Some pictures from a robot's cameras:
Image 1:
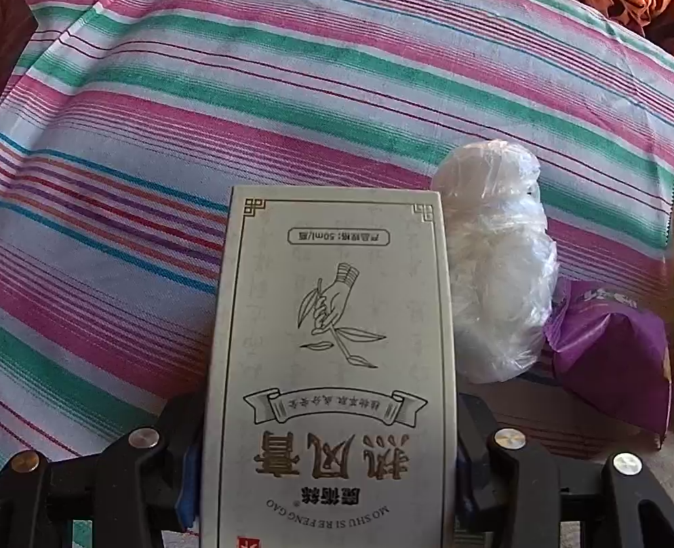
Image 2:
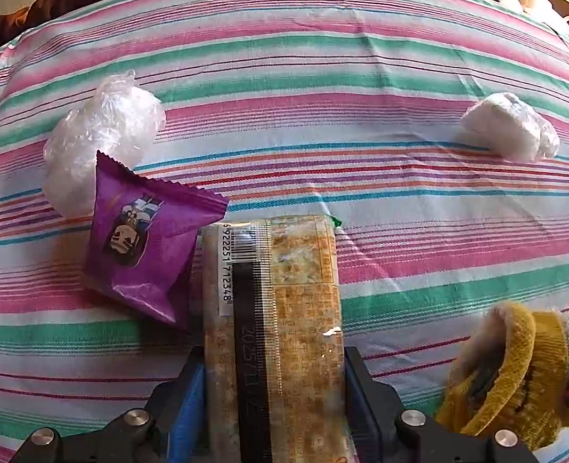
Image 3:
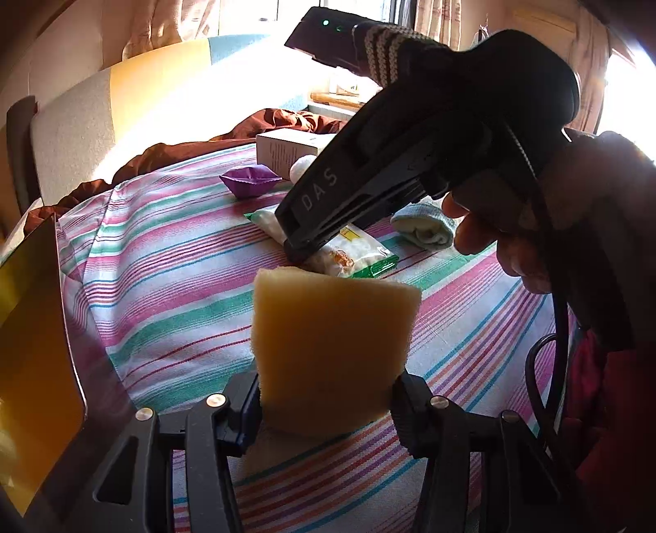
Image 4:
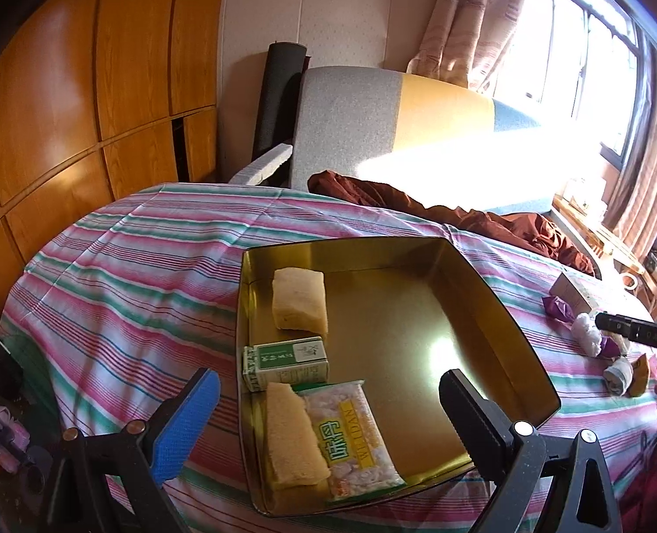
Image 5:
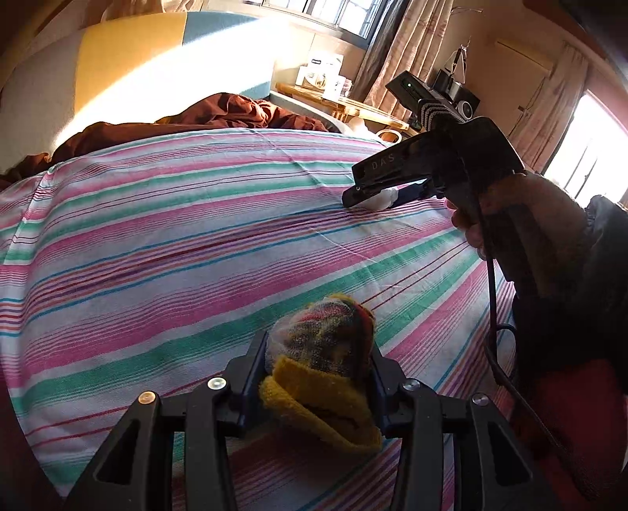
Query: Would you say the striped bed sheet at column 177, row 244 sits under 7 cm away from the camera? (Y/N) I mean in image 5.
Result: N
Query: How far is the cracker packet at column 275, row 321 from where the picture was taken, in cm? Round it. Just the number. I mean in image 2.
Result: 10
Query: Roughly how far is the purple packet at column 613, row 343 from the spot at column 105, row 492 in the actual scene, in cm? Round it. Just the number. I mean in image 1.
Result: 14
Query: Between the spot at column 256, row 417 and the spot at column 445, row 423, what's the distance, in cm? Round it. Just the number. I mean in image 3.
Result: 6
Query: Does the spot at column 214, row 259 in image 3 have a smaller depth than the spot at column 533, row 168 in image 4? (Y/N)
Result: Y
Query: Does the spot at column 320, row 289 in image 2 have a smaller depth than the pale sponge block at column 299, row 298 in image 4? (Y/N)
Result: Y
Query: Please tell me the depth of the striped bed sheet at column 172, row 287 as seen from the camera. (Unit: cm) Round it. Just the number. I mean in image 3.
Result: 15
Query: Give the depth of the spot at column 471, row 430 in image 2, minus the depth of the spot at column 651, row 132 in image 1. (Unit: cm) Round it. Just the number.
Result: -11
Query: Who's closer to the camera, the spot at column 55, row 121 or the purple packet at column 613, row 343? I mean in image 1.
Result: purple packet at column 613, row 343
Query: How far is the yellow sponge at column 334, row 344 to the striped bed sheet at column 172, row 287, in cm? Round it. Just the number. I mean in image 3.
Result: 13
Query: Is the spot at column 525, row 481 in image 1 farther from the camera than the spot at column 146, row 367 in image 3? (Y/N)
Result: N
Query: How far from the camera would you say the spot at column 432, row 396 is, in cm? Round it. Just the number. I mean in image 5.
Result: 7
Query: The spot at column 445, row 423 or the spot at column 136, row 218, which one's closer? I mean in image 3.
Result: spot at column 445, row 423
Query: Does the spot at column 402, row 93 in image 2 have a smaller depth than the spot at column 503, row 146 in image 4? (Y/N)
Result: Y
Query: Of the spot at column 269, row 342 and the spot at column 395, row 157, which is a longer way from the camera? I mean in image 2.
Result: spot at column 395, row 157
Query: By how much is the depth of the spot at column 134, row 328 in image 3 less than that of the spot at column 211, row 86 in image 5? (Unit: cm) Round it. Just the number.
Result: 47
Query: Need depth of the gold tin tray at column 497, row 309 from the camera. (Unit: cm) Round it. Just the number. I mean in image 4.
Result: 26
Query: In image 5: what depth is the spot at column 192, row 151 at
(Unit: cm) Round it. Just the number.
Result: 25
